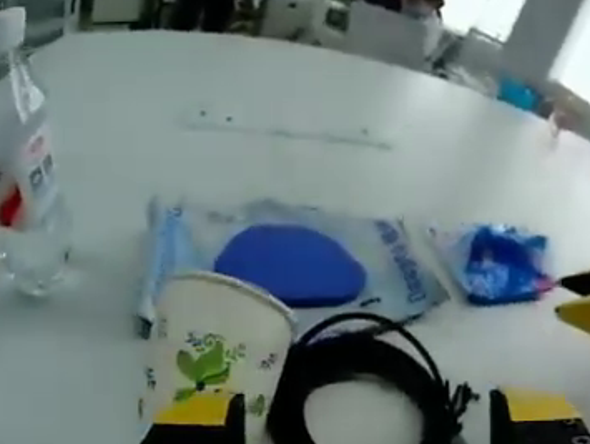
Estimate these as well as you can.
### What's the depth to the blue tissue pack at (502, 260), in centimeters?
30.8 cm

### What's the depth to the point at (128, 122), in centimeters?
39.6 cm

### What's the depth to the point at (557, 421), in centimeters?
6.7 cm

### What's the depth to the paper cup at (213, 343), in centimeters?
13.4 cm

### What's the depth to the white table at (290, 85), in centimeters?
59.5 cm

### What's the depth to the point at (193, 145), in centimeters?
37.7 cm

